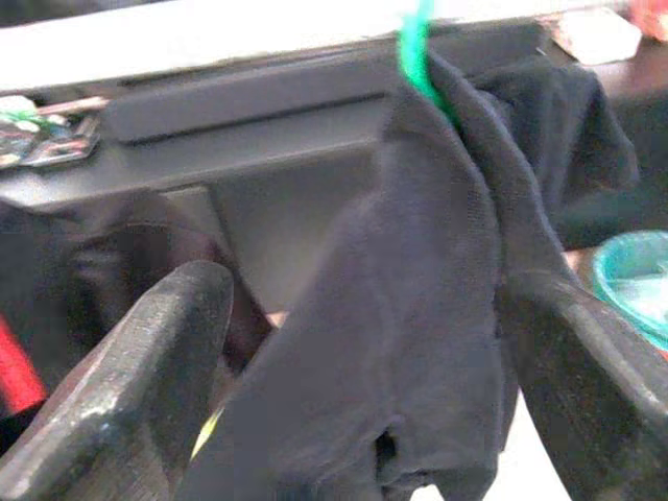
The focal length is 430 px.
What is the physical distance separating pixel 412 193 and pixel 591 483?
0.262 ft

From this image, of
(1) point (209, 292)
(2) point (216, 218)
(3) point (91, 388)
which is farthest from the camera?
(2) point (216, 218)

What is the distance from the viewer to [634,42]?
77.0 cm

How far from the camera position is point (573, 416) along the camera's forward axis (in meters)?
0.071

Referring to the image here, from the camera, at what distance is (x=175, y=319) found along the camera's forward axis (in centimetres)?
6.9

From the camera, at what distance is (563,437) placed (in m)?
0.075

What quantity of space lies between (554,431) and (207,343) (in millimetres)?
68

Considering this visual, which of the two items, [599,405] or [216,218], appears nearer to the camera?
[599,405]

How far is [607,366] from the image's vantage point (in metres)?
0.063

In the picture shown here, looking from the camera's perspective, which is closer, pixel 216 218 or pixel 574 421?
pixel 574 421

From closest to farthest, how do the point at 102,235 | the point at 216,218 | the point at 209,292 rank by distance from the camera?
the point at 209,292 < the point at 102,235 < the point at 216,218

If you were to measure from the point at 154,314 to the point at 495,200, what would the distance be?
0.095 m

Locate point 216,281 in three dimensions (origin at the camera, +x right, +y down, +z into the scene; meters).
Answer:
(-0.026, 0.006, 0.089)

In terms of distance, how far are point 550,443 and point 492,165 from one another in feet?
0.230

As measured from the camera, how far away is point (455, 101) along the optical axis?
0.375 ft

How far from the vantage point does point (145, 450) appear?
2.37 inches

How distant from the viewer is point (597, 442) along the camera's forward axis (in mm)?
66

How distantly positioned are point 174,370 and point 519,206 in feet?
0.318

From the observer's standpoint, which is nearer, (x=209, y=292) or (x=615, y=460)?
(x=615, y=460)

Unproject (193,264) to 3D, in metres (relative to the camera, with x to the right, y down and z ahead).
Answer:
(-0.032, 0.003, 0.092)

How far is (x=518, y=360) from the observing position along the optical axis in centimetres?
9.3

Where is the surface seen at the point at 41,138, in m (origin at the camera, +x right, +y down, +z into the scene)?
(-0.585, -0.224, 0.822)

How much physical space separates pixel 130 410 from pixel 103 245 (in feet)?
0.971
